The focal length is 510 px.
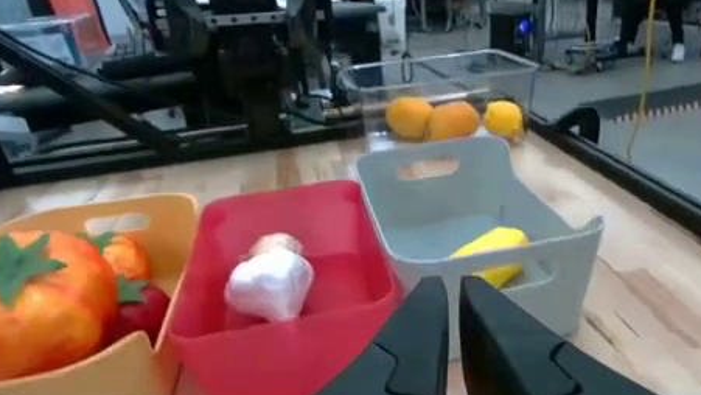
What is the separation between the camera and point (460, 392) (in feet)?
0.942

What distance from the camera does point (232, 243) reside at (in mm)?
433

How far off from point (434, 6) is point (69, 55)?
4.105 meters

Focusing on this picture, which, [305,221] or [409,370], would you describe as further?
[305,221]

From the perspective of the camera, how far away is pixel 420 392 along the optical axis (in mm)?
59

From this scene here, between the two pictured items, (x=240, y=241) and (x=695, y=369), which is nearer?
(x=695, y=369)

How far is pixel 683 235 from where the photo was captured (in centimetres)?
40.6

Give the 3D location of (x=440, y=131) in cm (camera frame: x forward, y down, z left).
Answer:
(63.5, -8.3, -11.5)

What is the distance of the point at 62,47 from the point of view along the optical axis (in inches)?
42.75

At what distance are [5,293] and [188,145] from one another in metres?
0.500

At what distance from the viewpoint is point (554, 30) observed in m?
4.814

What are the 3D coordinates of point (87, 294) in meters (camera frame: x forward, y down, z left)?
(0.254, 0.047, 0.125)

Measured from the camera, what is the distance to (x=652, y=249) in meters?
0.396

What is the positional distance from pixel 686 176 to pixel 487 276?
8.624 feet

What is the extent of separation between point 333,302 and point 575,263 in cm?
18.2

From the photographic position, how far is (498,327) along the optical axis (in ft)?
0.251

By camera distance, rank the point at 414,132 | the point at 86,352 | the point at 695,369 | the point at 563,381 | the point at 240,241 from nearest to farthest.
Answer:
1. the point at 563,381
2. the point at 86,352
3. the point at 695,369
4. the point at 240,241
5. the point at 414,132

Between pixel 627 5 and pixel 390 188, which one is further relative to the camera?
pixel 627 5

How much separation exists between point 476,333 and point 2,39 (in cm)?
72.3

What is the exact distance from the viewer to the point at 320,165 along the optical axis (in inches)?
25.95

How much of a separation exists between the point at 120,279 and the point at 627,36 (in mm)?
5017

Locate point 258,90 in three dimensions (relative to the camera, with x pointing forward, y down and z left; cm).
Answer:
(70.9, -14.4, 12.2)

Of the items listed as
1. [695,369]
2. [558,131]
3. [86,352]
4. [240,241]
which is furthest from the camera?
[558,131]
